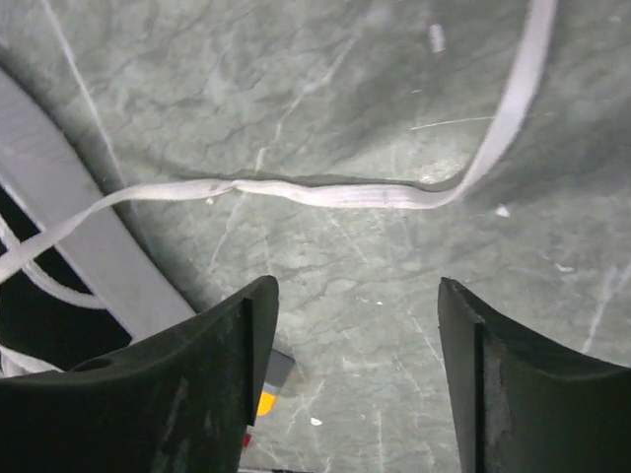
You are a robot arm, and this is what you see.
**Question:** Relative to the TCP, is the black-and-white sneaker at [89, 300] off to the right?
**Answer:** No.

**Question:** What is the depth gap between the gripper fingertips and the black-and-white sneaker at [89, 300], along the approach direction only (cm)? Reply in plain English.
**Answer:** Around 2.7 cm forward.

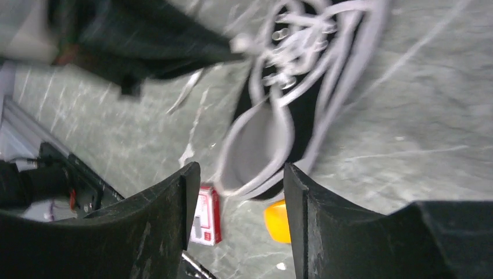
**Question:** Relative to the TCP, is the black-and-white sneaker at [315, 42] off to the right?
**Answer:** Yes.

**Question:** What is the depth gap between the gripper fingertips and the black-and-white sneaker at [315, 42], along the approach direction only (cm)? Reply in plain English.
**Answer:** Around 10.5 cm forward.

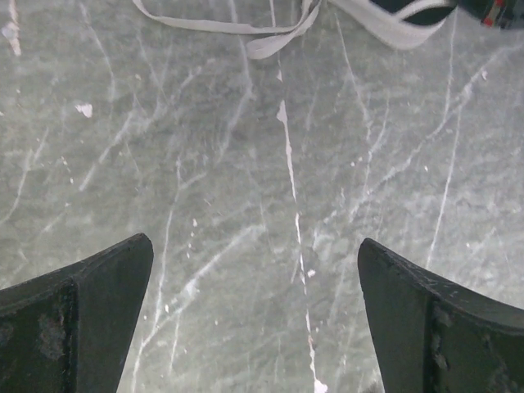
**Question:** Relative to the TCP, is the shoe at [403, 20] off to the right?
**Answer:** Yes.

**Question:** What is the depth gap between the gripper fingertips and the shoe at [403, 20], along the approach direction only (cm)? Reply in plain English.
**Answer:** Around 27.8 cm forward.

